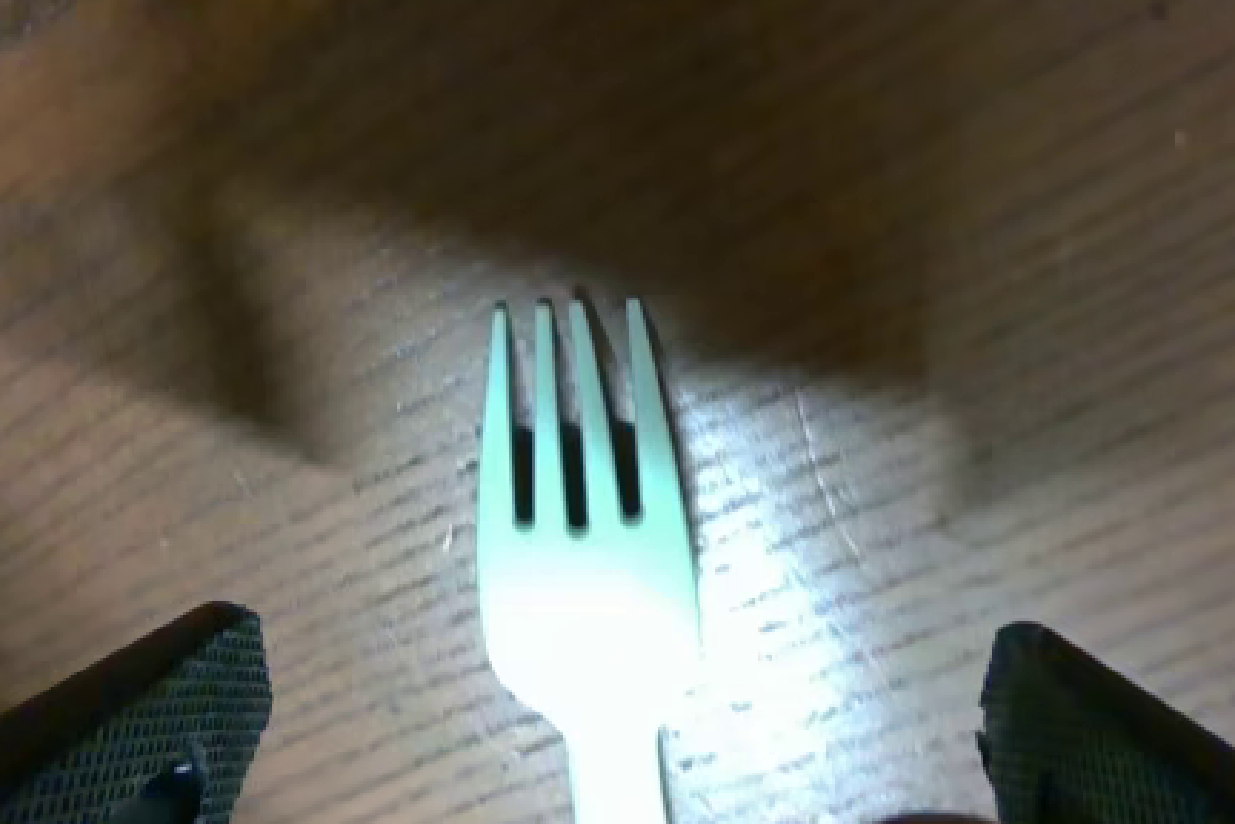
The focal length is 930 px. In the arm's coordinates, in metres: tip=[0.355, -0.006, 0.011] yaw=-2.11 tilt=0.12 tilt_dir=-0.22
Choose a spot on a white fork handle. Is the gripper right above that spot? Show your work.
White fork handle: pixel (616, 776)
Spot straight below the gripper: (620, 614)
Error right in the picture ≈ -0.001 m
Error up in the picture ≈ -0.035 m
Picture right, in the arm's axes = (cos(yaw), sin(yaw)) = (cos(-2.11), sin(-2.11)) = (-0.513, -0.858)
Picture up, in the arm's axes = (-sin(yaw), cos(yaw)) = (0.858, -0.513)
Move = error right × picture right + error up × picture up = -0.001 × (-0.513, -0.858) + (-0.035) × (0.858, -0.513) = (-0.030, 0.019) m
Target = tip + move = (0.355, -0.006) + (-0.030, 0.019) = (0.325, 0.013) m
Distance to move = √((-0.030)² + 0.019²) = 0.036 m
Lined up (within 0.02 m)? 0.036 ≥ 0.02, so no
